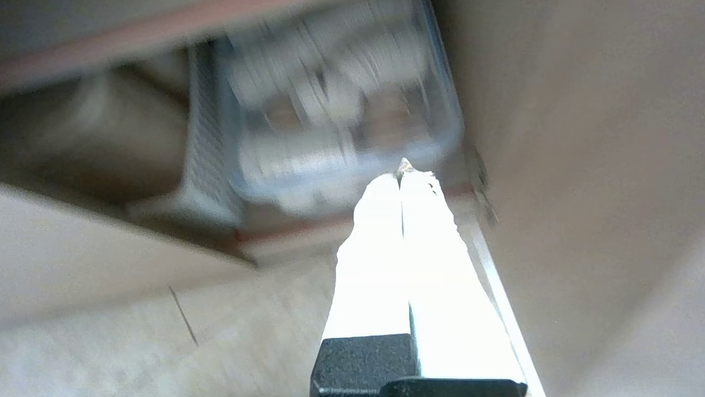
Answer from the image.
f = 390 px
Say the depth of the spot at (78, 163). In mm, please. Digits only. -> 489
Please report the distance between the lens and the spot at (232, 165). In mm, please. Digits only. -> 521
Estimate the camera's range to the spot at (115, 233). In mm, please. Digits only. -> 445
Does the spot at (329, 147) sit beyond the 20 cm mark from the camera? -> yep
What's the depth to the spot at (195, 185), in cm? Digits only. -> 57.1
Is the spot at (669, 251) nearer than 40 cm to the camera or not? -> yep
